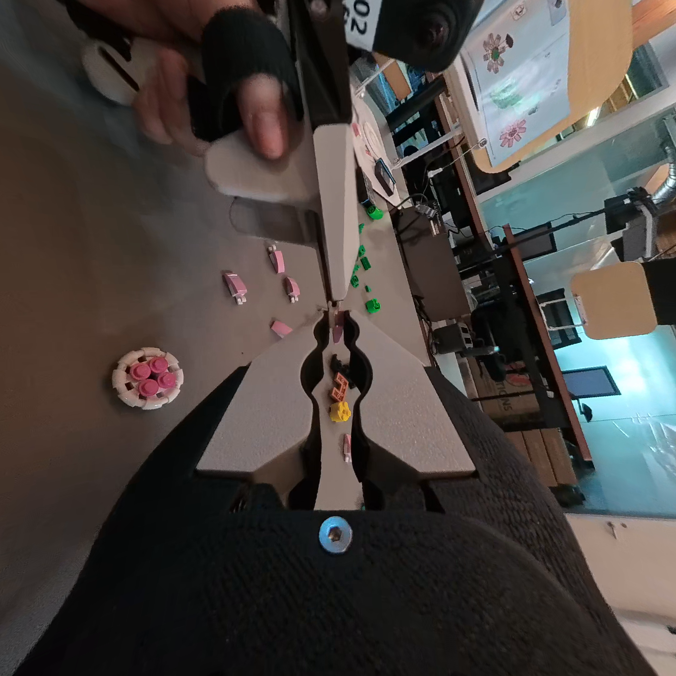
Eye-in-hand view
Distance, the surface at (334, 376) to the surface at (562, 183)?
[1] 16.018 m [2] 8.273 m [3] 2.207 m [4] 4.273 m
4
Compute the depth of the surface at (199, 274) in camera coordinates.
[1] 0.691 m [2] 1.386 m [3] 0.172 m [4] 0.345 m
3
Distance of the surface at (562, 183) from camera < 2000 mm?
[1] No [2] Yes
1
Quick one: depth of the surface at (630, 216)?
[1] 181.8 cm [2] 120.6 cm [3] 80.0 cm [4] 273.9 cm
2
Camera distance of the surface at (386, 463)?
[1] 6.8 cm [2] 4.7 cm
1
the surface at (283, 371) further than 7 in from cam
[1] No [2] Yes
1
